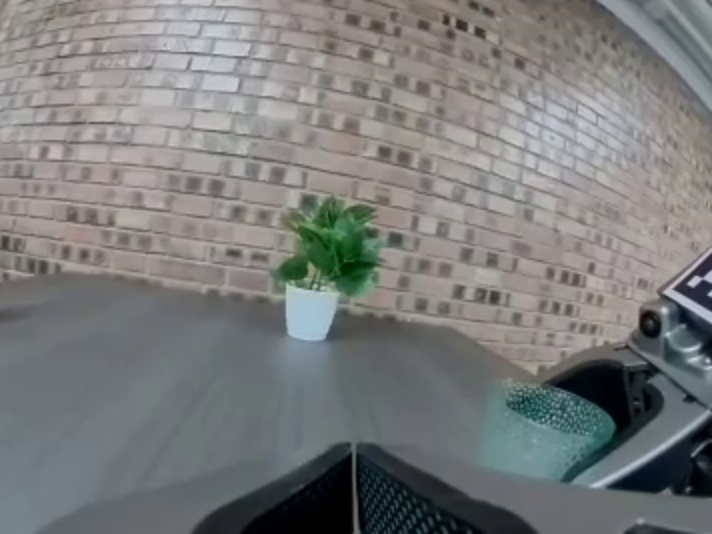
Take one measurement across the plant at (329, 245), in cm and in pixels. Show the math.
Physical size ≈ 16.9 cm
Opposite edges: (323, 286), (337, 199)
Apparent size = √((337 − 323)² + (286 − 199)²) = 88 px
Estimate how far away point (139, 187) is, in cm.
71.5
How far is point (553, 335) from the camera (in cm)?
102.1
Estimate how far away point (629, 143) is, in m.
0.99
